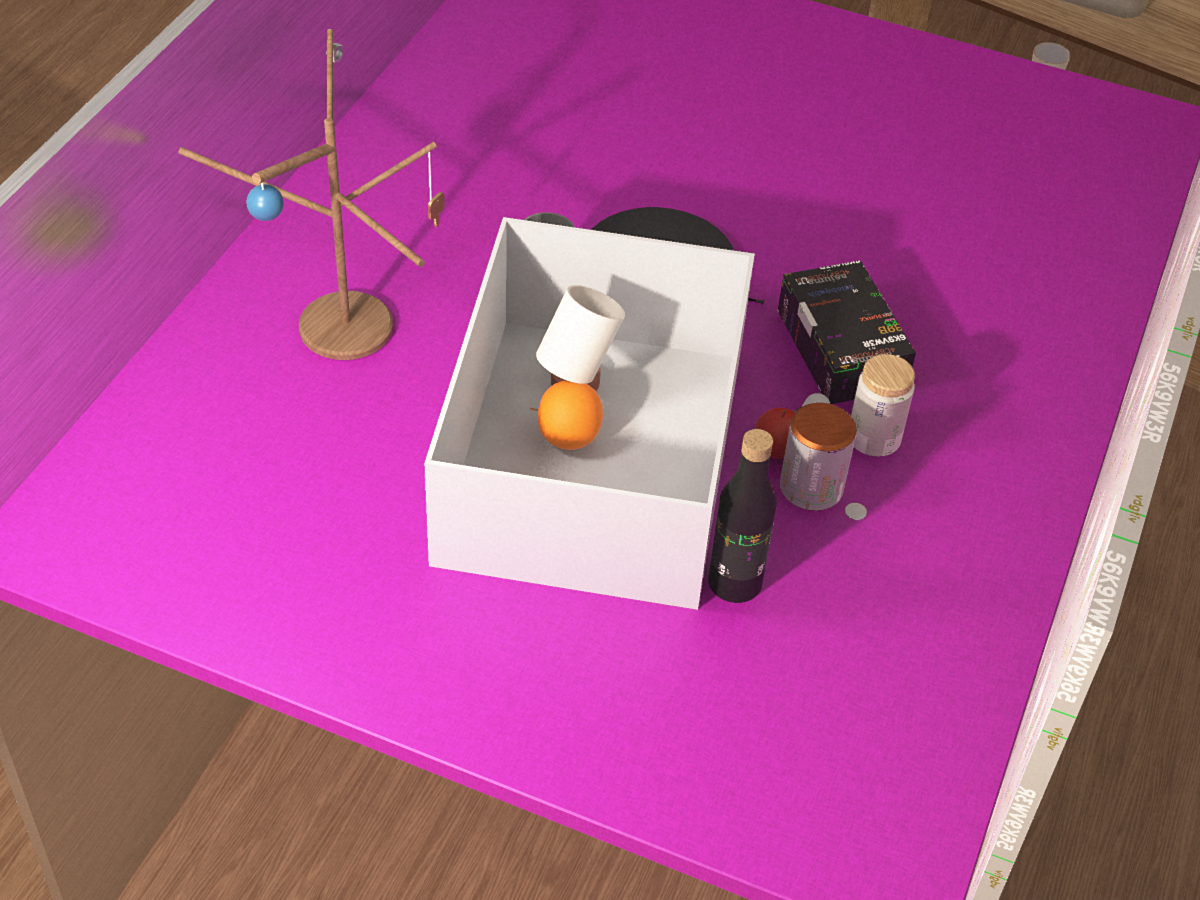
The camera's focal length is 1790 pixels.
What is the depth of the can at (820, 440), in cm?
205.5
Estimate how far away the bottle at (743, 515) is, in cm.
185.4
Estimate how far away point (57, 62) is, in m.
4.013
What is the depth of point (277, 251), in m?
2.309
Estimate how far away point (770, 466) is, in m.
2.094
